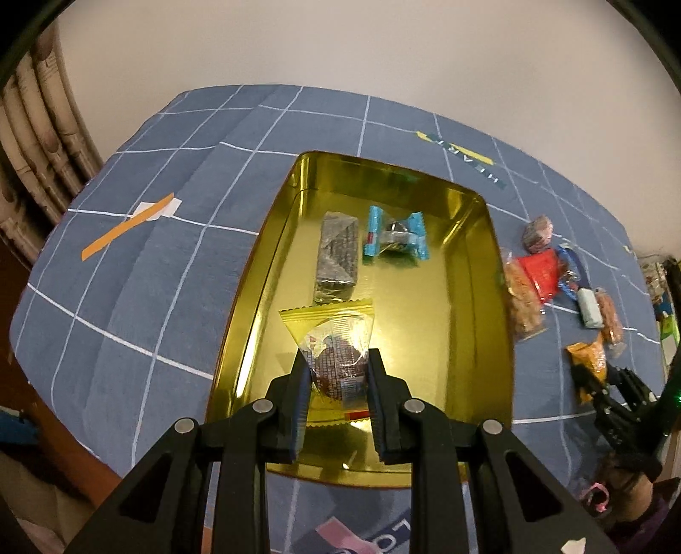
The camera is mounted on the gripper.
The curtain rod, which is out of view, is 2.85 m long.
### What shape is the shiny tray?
Rectangular with rounded corners

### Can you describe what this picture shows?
A black gripper holds a wrapped snack over a shiny gold tray on a table covered with a blue-grey cloth, with more wrapped treats in the tray and off to the right.

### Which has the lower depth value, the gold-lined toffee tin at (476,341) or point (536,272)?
gold-lined toffee tin at (476,341)

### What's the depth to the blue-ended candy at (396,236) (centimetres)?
20.5

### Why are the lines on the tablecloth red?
The lines on the tablecloth are white, not red.

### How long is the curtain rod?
2.85 m

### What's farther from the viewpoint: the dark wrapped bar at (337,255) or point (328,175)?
point (328,175)

